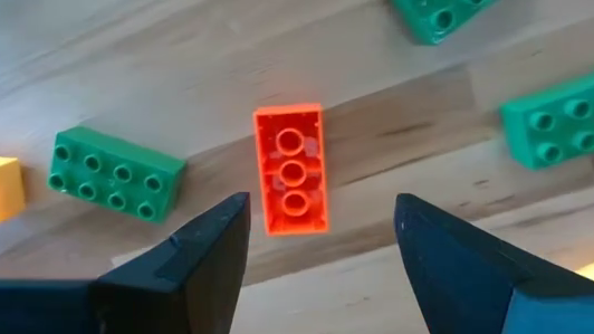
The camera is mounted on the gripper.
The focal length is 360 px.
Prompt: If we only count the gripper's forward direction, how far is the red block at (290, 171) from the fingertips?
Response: 63 millimetres.

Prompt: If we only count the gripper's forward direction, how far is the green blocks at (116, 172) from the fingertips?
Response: 70 millimetres.

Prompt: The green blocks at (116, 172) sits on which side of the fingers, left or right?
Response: Left.

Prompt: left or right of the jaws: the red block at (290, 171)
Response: Left.

